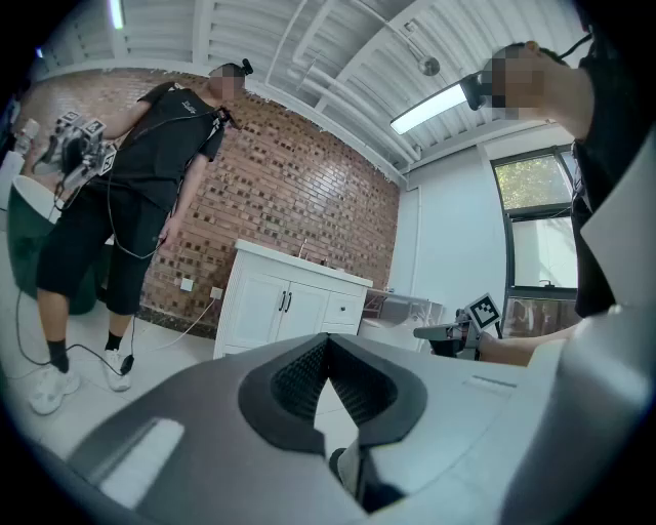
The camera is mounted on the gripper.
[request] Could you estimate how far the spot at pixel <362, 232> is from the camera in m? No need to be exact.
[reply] 1.9 m.
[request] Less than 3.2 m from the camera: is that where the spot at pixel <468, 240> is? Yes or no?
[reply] Yes.
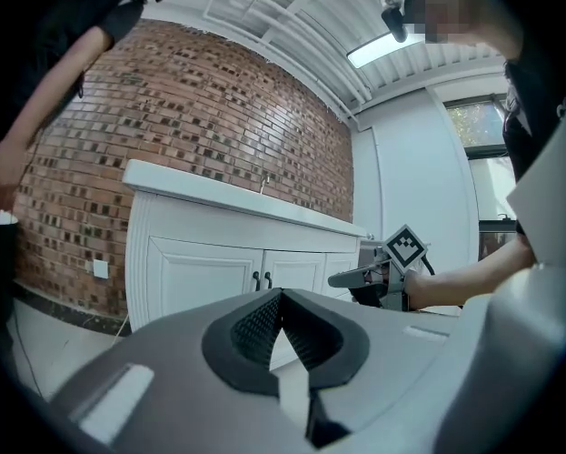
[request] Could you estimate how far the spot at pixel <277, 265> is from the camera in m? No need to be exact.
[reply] 0.4 m.
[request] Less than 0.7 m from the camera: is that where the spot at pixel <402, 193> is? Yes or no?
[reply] No.
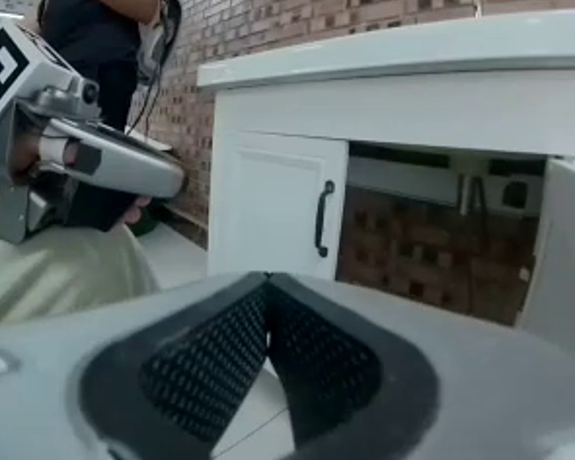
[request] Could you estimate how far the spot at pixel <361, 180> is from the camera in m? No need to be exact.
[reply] 0.9 m.
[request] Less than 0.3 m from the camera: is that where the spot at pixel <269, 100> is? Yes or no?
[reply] No.
